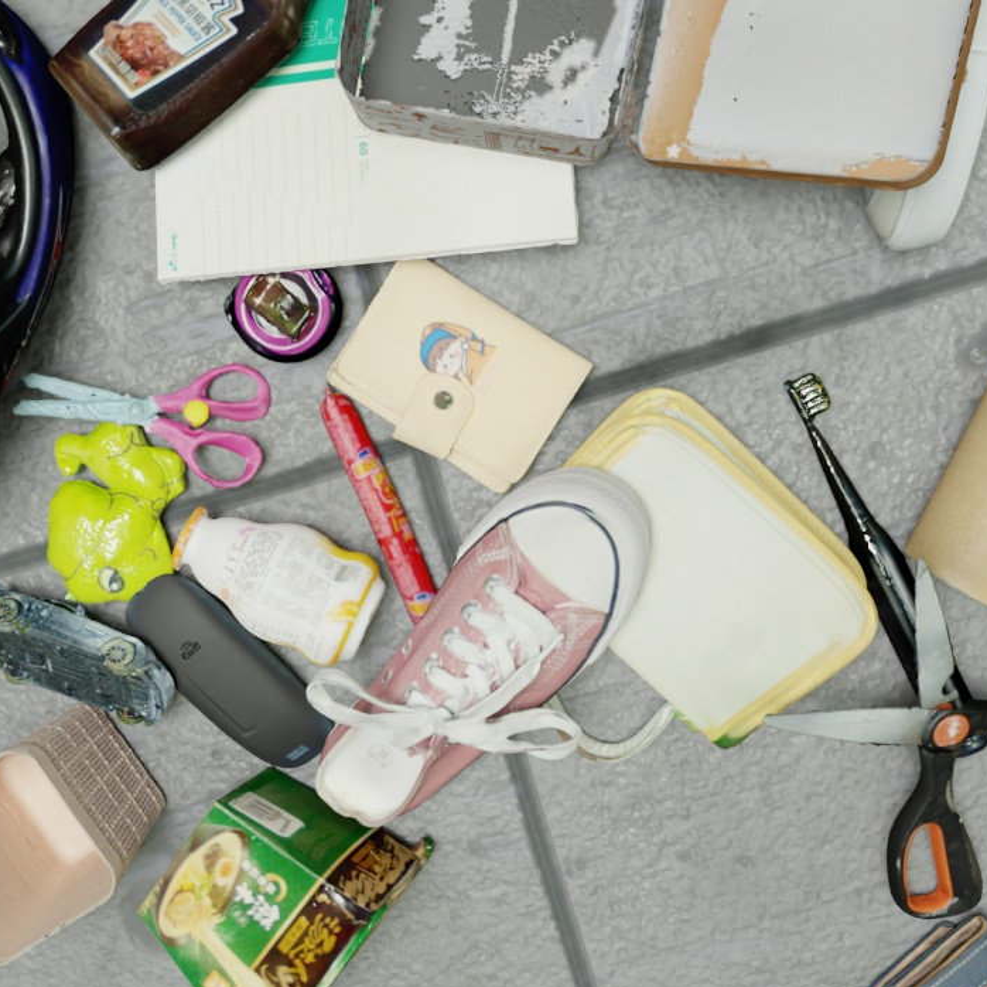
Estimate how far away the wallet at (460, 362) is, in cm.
67.0
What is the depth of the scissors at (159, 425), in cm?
68.1
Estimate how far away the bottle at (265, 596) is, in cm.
68.0
